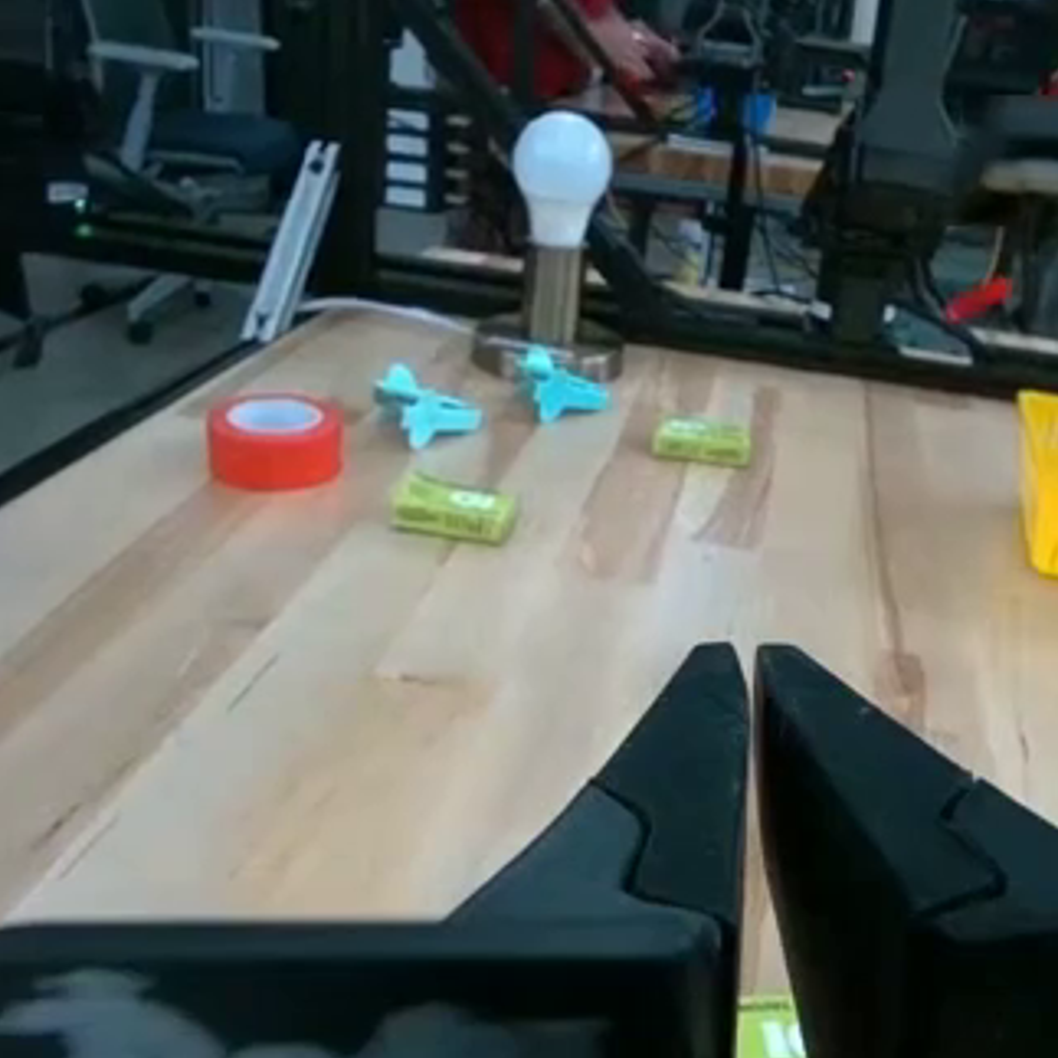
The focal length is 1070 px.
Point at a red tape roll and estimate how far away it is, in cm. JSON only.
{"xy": [273, 430], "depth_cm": 48.5}
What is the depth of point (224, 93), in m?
3.227
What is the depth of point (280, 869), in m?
0.288
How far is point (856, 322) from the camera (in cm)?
73.9
